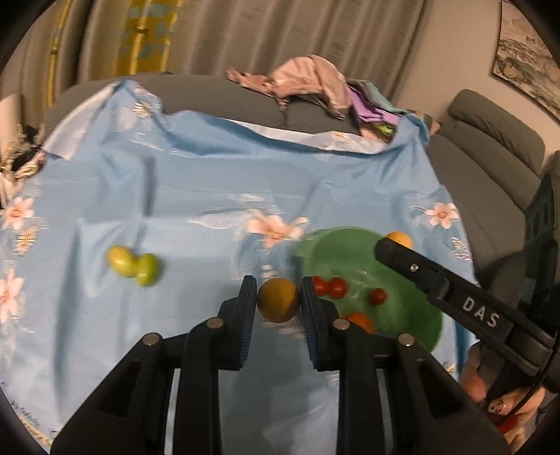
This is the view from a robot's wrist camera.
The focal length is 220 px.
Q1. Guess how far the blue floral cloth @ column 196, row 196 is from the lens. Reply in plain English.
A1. The blue floral cloth @ column 196, row 196 sits about 0.366 m away.

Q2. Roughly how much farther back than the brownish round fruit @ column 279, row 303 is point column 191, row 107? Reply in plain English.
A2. Roughly 0.331 m.

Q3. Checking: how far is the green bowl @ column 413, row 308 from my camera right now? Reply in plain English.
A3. Depth: 0.260 m.

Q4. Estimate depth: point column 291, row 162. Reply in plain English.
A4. Approximately 0.579 m.

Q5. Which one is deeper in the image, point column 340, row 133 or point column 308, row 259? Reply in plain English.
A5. Point column 340, row 133, I'd say.

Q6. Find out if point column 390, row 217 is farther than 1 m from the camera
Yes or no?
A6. No

